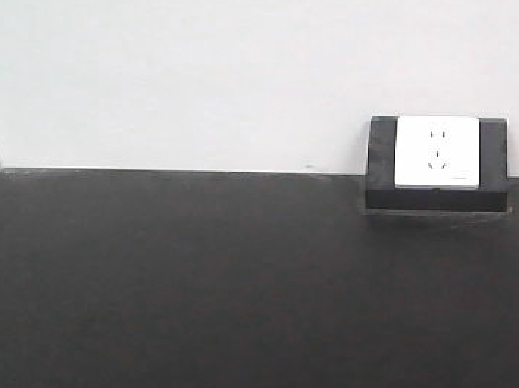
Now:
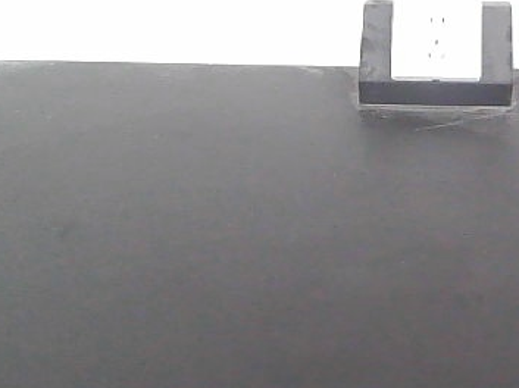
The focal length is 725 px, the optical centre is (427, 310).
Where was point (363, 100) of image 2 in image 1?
[369, 206]
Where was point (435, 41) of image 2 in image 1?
[436, 153]
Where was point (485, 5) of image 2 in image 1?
[482, 120]
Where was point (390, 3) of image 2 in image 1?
[395, 119]
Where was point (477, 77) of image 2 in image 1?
[475, 185]
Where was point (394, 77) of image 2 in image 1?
[398, 185]
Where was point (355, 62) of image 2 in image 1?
[361, 171]
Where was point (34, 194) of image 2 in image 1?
[57, 294]
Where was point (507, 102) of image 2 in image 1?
[503, 208]
